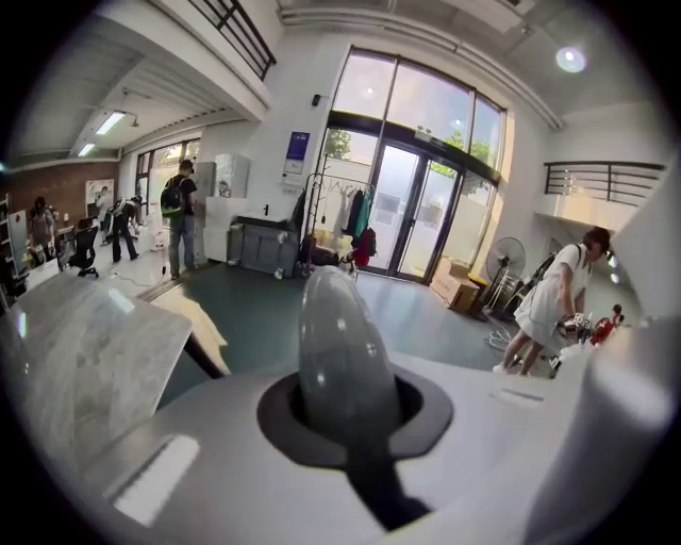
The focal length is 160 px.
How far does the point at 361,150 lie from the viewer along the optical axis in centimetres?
219.7

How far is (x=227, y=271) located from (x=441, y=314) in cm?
305.5

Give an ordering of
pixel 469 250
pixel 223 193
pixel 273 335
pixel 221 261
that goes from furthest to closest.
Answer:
1. pixel 469 250
2. pixel 221 261
3. pixel 223 193
4. pixel 273 335

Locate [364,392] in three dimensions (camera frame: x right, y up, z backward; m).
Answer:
(0.011, -0.063, -0.072)

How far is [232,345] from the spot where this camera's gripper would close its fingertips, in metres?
1.30

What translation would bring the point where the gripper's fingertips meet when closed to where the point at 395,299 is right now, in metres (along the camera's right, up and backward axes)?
(0.742, -0.347, -2.115)

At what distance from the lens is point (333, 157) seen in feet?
7.37

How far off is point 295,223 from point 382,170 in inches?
64.33

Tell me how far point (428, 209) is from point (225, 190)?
323.8 centimetres

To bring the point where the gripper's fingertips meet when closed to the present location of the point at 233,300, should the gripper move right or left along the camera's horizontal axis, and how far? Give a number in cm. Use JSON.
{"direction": "left", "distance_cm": 112.9}

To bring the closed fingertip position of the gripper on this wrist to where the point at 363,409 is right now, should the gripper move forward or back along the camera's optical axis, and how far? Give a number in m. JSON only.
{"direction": "back", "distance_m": 0.039}

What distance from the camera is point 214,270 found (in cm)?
186.8

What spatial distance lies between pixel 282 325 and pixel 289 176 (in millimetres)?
2047

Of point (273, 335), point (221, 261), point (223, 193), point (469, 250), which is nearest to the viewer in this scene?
point (273, 335)

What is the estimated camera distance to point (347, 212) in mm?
2047

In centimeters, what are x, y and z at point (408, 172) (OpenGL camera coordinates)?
(107.9, 164.5, -231.5)

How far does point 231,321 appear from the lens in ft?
3.92

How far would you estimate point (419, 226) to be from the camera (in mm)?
2628

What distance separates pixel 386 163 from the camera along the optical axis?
7.465ft

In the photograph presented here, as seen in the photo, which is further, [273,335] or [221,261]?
[221,261]

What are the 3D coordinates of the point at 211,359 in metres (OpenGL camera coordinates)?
(-0.461, -0.307, -0.427)

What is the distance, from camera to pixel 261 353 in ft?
3.30

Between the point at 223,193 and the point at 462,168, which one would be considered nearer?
the point at 223,193

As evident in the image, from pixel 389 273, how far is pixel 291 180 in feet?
7.52

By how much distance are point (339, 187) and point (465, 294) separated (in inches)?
100.03

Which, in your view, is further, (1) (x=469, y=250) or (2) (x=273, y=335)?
(1) (x=469, y=250)

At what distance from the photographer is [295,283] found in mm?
2051
